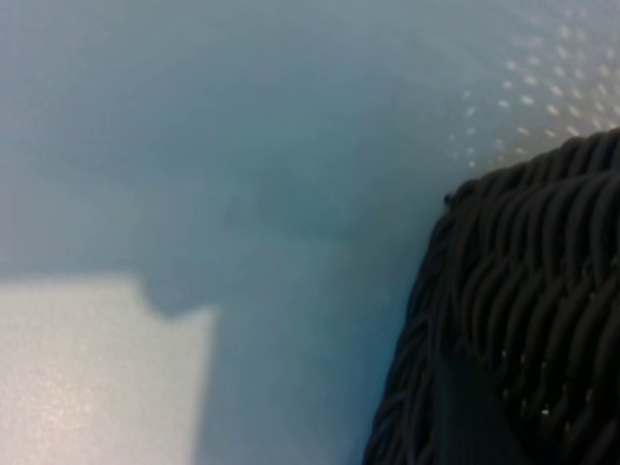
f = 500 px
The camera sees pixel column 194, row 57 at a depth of 13 cm.
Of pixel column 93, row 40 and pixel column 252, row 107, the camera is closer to pixel column 93, row 40.
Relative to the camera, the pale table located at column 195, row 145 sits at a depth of 13 cm.
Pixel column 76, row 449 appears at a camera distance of 14 cm.
